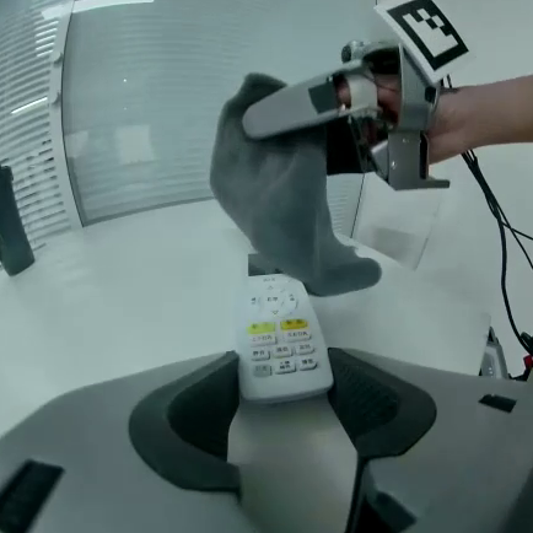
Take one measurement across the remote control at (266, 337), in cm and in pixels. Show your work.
Physical size ≈ 4.5 cm
Edges: (238, 341), (320, 332)
Size in the image = √((320 - 238)² + (341 - 332)²) = 82 px
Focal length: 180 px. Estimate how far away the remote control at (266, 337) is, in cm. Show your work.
Distance = focal length × physical size / size in the image = 180 × 4.5 / 82 = 9.9 cm
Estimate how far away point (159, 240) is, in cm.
26.0
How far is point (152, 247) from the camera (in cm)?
23.7
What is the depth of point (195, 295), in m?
0.161
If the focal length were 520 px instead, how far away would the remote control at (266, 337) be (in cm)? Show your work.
Distance = focal length × physical size / size in the image = 520 × 4.5 / 82 = 28.5 cm
